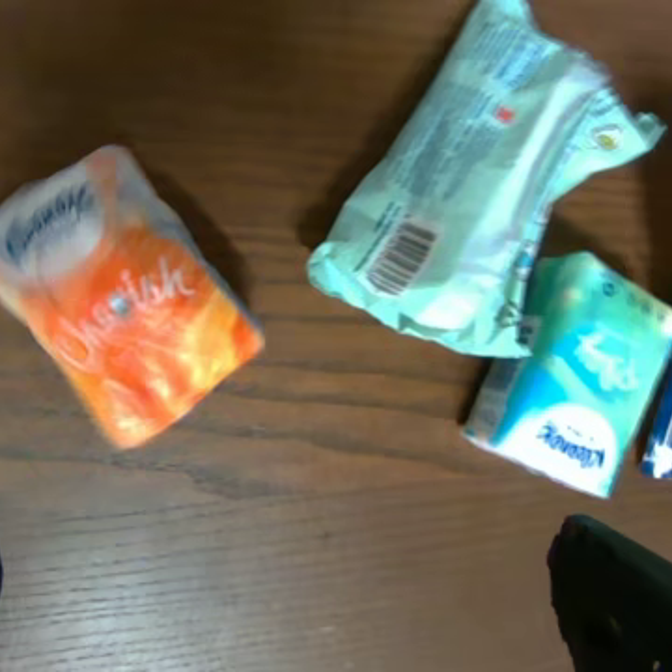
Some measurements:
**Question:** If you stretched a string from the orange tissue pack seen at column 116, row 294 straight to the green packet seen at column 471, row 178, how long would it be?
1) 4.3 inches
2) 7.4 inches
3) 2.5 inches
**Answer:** 1)

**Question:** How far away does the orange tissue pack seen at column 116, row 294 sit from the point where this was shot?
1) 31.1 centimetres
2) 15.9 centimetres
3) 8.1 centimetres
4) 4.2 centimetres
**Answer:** 2)

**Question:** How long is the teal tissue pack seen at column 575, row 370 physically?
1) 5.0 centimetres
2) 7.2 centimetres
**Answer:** 2)

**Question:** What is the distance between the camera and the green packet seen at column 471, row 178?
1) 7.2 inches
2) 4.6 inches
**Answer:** 1)

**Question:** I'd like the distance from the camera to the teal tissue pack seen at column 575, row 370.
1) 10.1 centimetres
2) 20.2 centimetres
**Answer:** 2)

